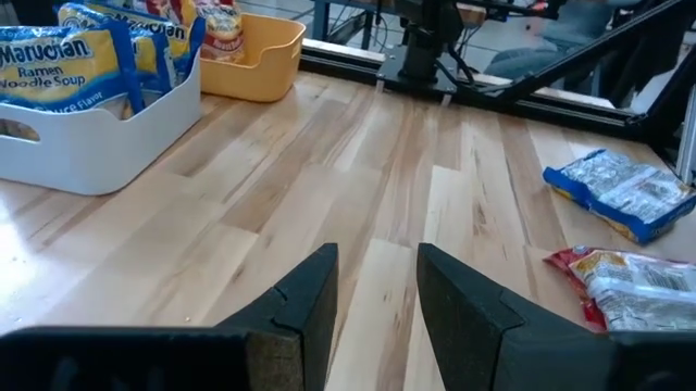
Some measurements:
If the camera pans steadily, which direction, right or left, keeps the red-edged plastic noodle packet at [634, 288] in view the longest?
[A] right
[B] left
[A]
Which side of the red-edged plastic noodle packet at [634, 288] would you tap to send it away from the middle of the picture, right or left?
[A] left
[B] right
[A]
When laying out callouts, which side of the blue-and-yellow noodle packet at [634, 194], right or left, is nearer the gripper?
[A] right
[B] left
[B]
